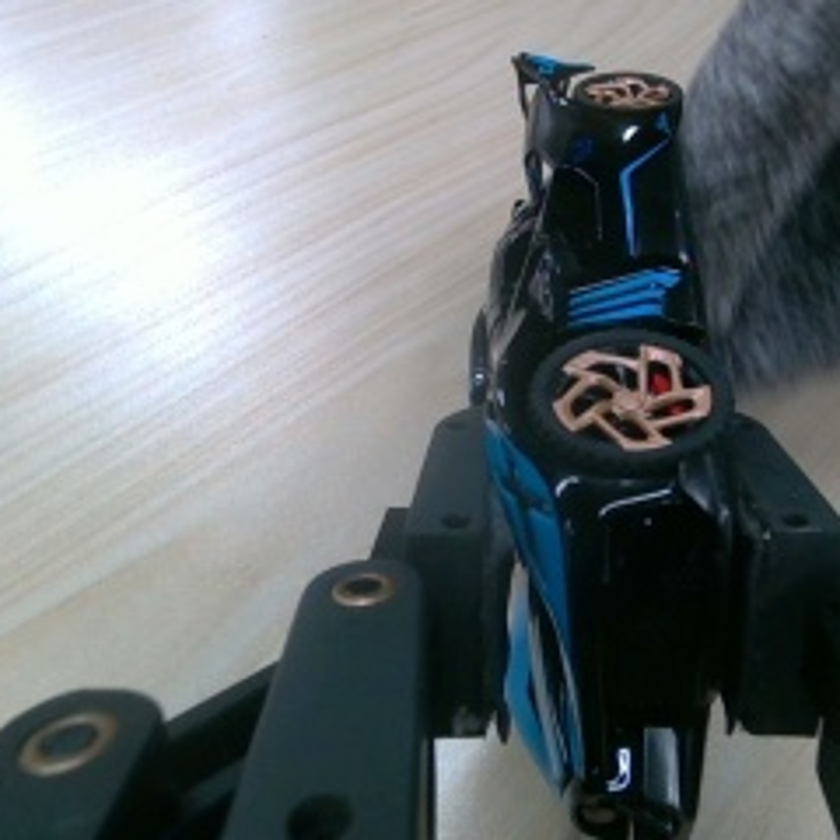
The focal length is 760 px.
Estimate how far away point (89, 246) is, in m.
0.221
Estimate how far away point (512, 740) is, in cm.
13.2
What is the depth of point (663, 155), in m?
0.115
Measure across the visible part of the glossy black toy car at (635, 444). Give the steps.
Actual span ≈ 2.5 cm
Opposite edges: (489, 448), (716, 443)
Apparent span = √((716 − 489)² + (448 − 443)²) = 227 px
